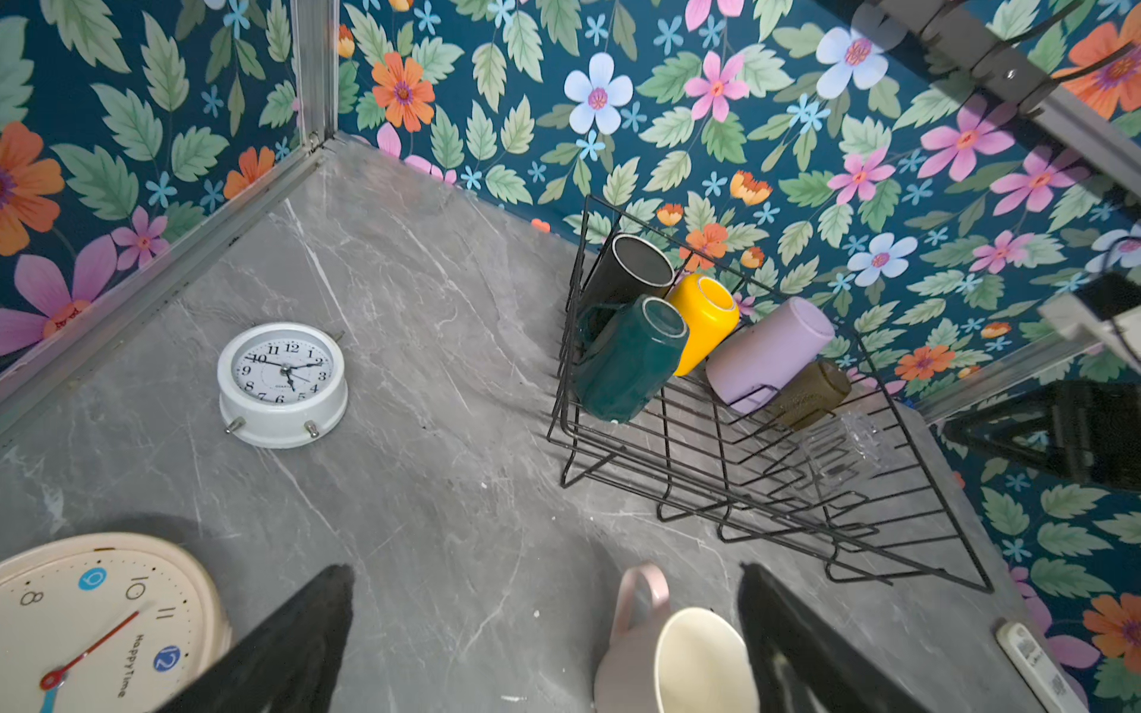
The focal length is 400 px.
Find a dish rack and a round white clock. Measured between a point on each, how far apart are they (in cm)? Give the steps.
Dish rack: pixel (719, 464), depth ≈ 48.4 cm
Round white clock: pixel (283, 399), depth ≈ 29.2 cm
Difference across the image ≈ 41.3 cm
Depth difference = 48.4 − 29.2 = 19.2 cm
Distance = √(difference across the image² + depth difference²) = √(41.3² + 19.2²) = 45.5 cm
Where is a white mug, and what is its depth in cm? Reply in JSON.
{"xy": [675, 664], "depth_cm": 29.3}
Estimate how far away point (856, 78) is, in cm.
47.8
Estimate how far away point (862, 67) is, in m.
0.47
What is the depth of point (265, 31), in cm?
45.3
